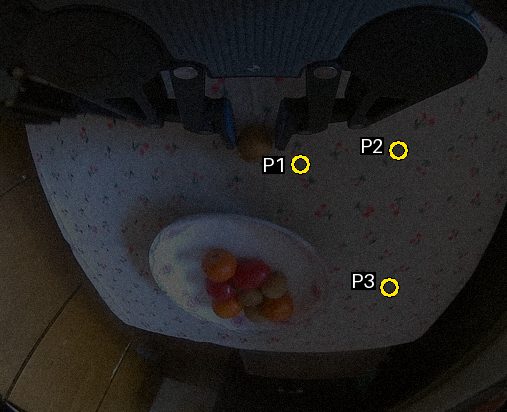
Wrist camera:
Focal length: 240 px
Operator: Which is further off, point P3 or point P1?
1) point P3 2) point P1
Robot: 1)
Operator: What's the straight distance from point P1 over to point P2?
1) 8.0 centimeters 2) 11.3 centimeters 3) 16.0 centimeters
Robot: 1)
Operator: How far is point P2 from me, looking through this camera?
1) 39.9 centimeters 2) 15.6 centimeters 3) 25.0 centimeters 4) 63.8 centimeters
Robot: 2)
